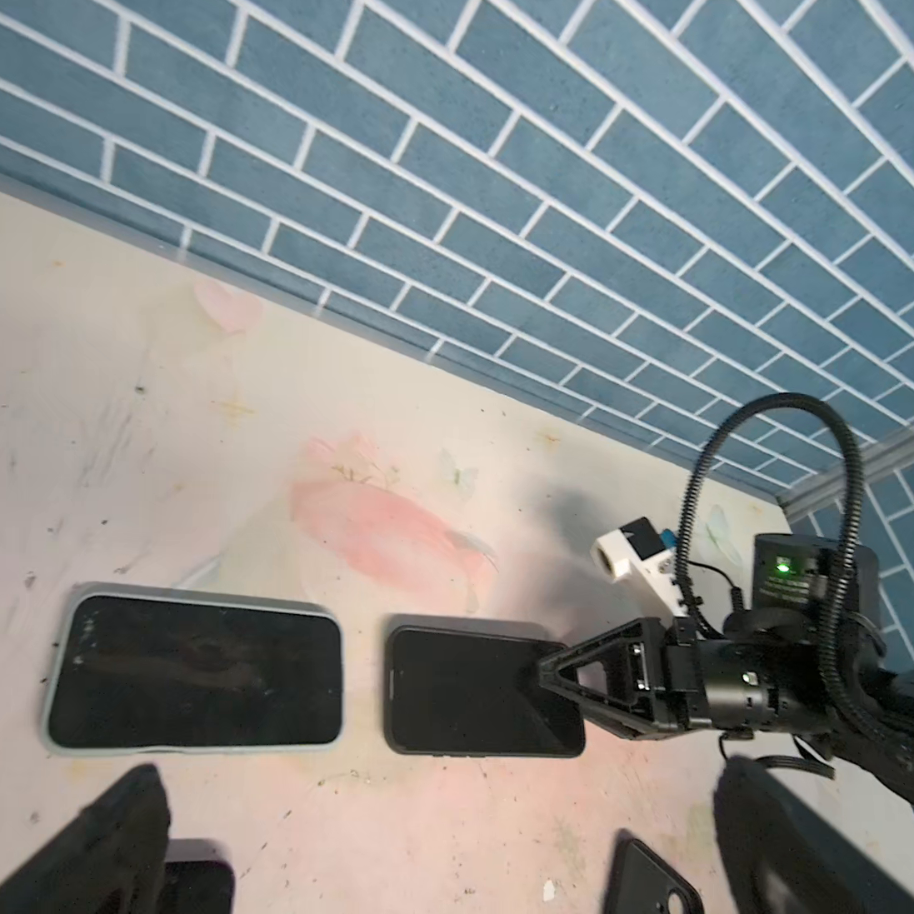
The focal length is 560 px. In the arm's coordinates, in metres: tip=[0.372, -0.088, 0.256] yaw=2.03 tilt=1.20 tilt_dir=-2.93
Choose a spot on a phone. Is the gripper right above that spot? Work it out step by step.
Phone: at (467, 700)
Going straight down, the gripper lands at: (148, 882)
Offset right in the image: about 0.175 m
Offset up in the image: about 0.097 m
Image right, in the arm's axes = (cos(yaw), sin(yaw)) = (cos(2.03), sin(2.03)) = (-0.443, 0.896)
Image up, in the arm's axes = (-sin(yaw), cos(yaw)) = (-0.896, -0.443)
Move = offset right * image right + offset up * image up = 0.175 * (-0.443, 0.896) + 0.097 * (-0.896, -0.443) = (-0.164, 0.114) m
New position = tip + move = (0.372, -0.088) + (-0.164, 0.114) = (0.208, 0.026) m
Length of the move = sqrt((-0.164)^2 + 0.114^2) = 0.200 m
Lined up (within 0.02 m)? 0.200 >= 0.02, so no
